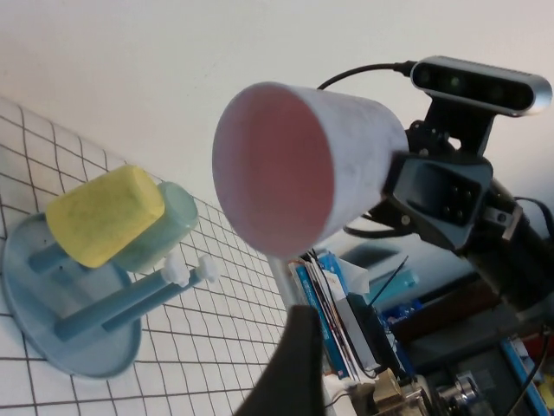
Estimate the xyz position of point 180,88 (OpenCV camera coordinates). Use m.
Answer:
(-0.128, -0.173, 0.718)

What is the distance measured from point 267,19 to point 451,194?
0.447 meters

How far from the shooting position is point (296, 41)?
2.345ft

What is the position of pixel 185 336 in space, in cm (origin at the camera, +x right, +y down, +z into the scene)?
(-12.7, 17.4, 75.2)

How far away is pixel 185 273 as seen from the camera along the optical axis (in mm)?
495

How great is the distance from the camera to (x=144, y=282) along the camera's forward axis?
49.5 cm

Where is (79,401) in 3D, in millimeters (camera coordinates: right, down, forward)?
(-187, 179, 506)

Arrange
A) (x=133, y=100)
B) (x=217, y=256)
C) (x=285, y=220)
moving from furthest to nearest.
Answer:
(x=217, y=256) > (x=133, y=100) > (x=285, y=220)

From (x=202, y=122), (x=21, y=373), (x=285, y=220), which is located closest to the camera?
(x=285, y=220)

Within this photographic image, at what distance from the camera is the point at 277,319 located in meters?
1.139

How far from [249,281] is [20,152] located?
1.917 ft

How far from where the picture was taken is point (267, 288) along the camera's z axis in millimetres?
1184

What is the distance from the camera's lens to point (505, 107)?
1.104 feet

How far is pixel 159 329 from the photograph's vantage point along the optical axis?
701 millimetres

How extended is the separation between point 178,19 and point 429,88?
36.7cm

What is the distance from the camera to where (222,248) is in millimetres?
1066

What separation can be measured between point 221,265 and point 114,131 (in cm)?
36.6

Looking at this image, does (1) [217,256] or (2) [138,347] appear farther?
(1) [217,256]

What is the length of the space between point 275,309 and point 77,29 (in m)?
0.743

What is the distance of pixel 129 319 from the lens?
55.9cm

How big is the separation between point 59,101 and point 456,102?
1.662 ft

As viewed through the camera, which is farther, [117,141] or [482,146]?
[117,141]

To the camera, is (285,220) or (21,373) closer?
(285,220)
